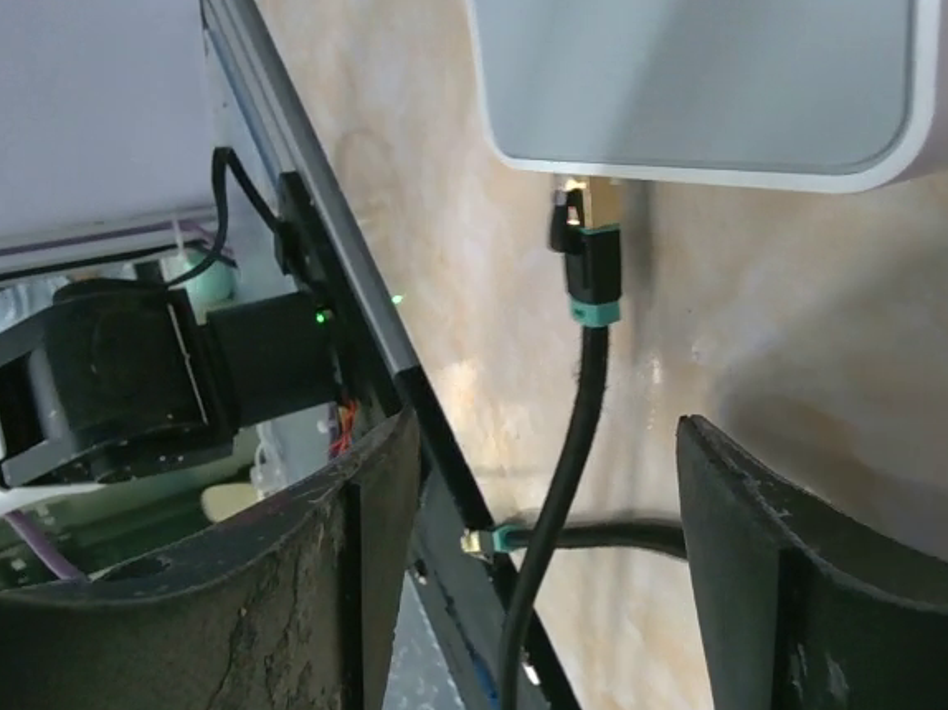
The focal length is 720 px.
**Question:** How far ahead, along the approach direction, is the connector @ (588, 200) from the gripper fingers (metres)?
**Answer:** 0.03

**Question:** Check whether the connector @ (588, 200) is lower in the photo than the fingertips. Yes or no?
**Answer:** No.

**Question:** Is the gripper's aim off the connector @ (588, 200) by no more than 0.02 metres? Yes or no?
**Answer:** No.

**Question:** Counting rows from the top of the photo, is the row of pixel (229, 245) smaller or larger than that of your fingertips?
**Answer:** Smaller.

